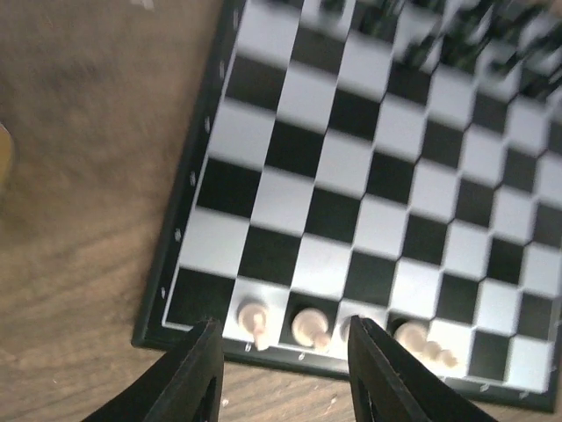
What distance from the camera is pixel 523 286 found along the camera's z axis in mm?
232

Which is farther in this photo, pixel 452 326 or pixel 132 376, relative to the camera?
pixel 452 326

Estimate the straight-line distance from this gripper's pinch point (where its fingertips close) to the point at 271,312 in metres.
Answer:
0.10

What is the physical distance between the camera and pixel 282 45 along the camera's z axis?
205 mm

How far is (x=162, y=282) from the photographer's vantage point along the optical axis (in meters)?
0.18

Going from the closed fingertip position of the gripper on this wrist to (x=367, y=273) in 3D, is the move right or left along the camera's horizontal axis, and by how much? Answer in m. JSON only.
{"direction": "right", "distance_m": 0.049}

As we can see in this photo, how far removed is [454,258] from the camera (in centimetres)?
22.1

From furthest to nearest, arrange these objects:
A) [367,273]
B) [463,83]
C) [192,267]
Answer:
[463,83] > [367,273] > [192,267]

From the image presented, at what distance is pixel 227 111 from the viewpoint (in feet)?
0.64

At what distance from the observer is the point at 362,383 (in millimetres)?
86

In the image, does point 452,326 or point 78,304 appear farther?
point 452,326

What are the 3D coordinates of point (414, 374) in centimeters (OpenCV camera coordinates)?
(2.4, 2.9, 6.2)

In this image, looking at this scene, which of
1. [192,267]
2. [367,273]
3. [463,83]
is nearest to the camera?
[192,267]

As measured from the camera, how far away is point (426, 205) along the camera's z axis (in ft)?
0.72

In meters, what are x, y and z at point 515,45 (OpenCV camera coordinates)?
(0.163, -0.119, 0.240)

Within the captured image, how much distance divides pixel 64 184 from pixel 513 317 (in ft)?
0.96

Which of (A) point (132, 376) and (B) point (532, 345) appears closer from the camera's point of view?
(A) point (132, 376)

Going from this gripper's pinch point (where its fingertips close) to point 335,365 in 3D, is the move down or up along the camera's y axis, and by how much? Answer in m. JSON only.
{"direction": "down", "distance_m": 0.054}

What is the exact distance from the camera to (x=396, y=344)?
0.242ft

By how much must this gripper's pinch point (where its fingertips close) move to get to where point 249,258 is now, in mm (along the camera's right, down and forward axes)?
(-20, -10, 99)

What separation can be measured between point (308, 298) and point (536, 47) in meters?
0.24

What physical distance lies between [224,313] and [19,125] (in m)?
0.15

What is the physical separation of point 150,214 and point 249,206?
0.192ft

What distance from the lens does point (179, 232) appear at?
18.7 cm

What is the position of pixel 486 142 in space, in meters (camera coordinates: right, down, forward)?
(0.137, -0.048, 0.232)

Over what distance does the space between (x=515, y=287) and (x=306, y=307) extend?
147 mm

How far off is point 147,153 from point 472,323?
23.1 cm
